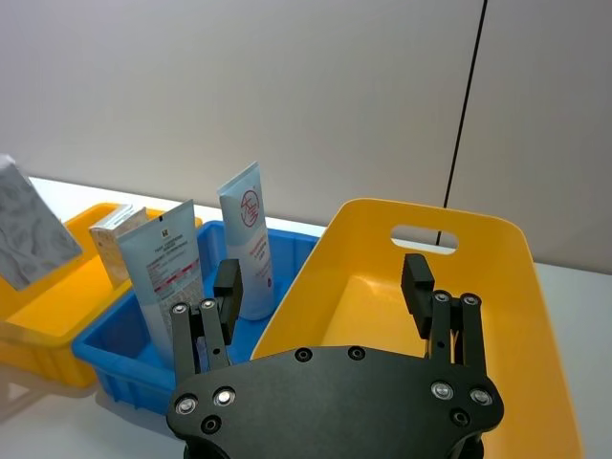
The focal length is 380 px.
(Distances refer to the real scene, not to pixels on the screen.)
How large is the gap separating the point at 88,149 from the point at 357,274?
0.568 m

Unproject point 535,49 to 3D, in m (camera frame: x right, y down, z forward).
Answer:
(0.248, -0.194, 0.403)

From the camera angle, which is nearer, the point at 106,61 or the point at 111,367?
the point at 111,367

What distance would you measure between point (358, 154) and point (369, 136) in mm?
32

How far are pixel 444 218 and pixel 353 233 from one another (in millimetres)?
116

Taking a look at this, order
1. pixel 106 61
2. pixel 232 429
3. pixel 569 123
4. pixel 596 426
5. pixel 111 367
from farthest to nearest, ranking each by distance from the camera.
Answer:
pixel 106 61, pixel 569 123, pixel 596 426, pixel 111 367, pixel 232 429

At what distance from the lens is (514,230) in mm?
351

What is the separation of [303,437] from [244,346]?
13.18 inches

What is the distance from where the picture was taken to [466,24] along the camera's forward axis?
41.1cm

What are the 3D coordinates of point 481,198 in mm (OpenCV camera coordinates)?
(240, -40, 516)

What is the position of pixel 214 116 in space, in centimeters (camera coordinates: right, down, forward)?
(-14.4, -17.3, 58.3)

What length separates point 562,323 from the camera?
44.0 centimetres

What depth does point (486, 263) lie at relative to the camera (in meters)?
0.396

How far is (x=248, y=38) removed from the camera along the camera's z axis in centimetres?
49.8

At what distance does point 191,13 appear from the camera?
1.654 feet

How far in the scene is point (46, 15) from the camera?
1.907 feet

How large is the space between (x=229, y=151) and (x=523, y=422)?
1.696ft

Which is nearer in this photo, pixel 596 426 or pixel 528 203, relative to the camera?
pixel 596 426

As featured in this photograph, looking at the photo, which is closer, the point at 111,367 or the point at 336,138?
the point at 111,367

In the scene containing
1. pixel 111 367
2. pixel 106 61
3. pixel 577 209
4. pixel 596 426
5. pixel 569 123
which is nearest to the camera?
pixel 111 367

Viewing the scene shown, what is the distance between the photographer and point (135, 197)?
724mm

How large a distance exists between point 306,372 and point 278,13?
47.3cm

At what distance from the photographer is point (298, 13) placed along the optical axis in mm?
461
